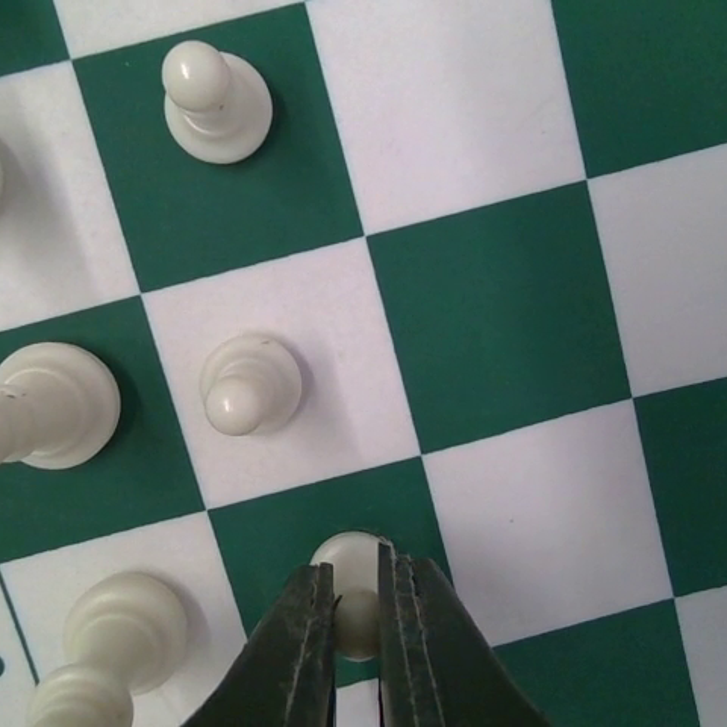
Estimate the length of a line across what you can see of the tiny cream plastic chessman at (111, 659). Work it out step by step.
True span: about 1.7 cm
Edges: (64, 639), (163, 682)
Apparent span = sqrt((163 - 64)^2 + (682 - 639)^2) = 108 px
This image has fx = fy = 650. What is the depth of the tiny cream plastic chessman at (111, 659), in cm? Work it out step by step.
Depth = focal length * true span / apparent span = 650 * 1.7 / 108 = 10.2 cm
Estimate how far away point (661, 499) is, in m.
0.111
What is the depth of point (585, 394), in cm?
10.8
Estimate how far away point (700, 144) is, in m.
0.104
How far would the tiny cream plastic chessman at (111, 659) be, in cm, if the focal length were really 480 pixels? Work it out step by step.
Depth = focal length * true span / apparent span = 480 * 1.7 / 108 = 7.6 cm
